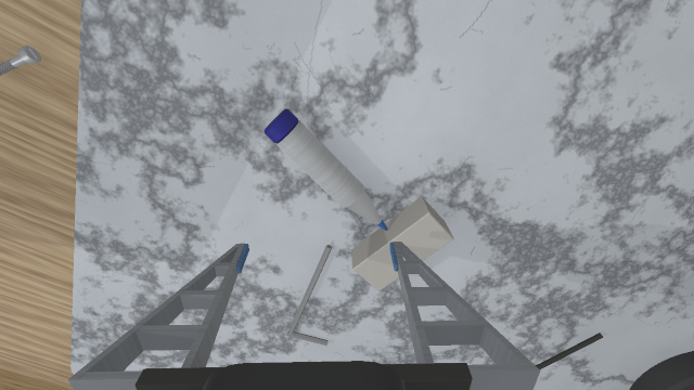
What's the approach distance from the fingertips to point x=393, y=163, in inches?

1.4 in more.

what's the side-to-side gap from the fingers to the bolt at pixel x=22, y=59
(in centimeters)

That's 13.4 cm left.

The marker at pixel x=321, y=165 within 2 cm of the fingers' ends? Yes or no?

No.

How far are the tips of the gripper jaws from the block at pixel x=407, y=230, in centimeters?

roughly 4.9 cm

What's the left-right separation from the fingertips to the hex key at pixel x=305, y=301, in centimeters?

Estimate: 1.3 cm left.

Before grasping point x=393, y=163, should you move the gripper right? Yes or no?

Yes.

